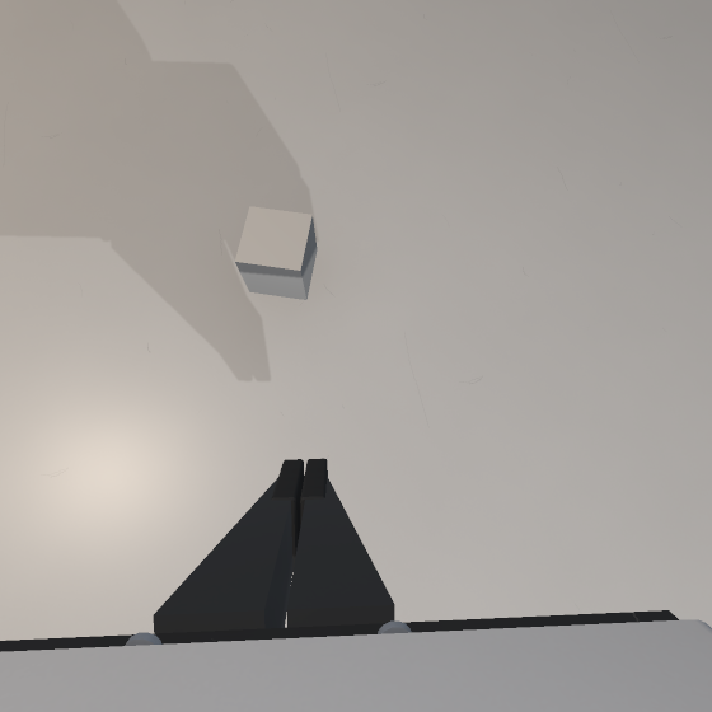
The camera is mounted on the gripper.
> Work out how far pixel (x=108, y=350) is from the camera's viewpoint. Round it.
19 centimeters from the camera.
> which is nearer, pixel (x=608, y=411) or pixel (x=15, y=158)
The closer one is pixel (x=608, y=411).
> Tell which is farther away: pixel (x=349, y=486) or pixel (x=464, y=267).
Looks like pixel (x=464, y=267).
